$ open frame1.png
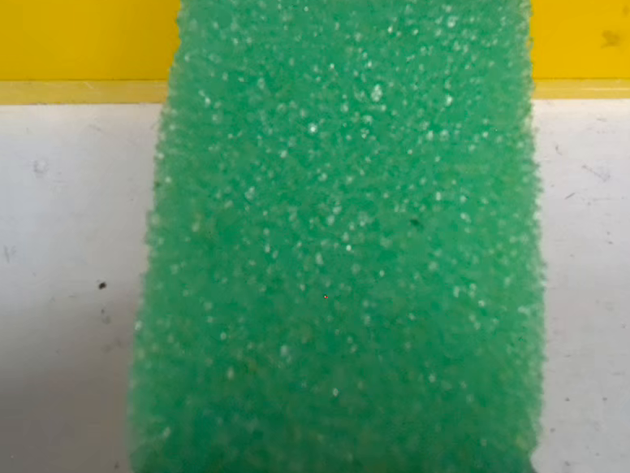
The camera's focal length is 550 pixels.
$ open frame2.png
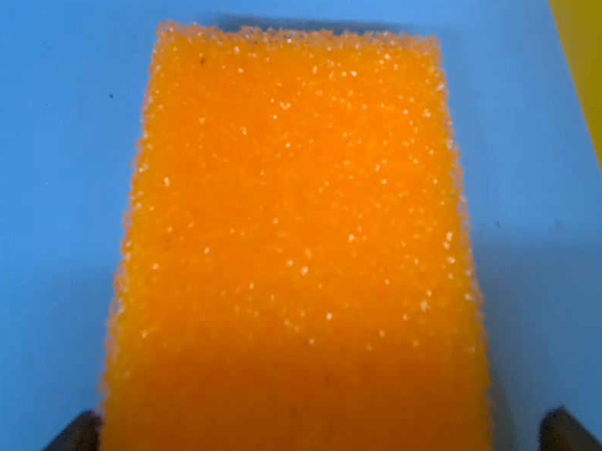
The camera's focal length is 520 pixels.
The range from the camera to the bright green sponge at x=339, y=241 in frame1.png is 8.9 centimetres.
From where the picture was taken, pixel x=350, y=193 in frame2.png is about 10.6 centimetres away.
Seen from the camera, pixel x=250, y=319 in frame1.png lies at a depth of 8.6 centimetres.
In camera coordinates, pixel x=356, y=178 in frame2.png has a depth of 10.7 centimetres.
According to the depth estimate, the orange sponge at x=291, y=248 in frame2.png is 10.1 centimetres from the camera.
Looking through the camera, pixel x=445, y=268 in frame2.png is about 10.2 centimetres away.
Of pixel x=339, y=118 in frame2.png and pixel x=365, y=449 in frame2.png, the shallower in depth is pixel x=365, y=449 in frame2.png.
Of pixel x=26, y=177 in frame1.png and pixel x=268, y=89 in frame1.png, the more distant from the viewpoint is pixel x=26, y=177 in frame1.png.
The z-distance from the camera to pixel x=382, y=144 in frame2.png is 11.0 centimetres.
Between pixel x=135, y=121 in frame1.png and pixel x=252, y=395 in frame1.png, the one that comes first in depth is pixel x=252, y=395 in frame1.png.
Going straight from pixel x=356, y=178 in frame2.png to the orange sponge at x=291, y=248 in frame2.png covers 2.0 centimetres.
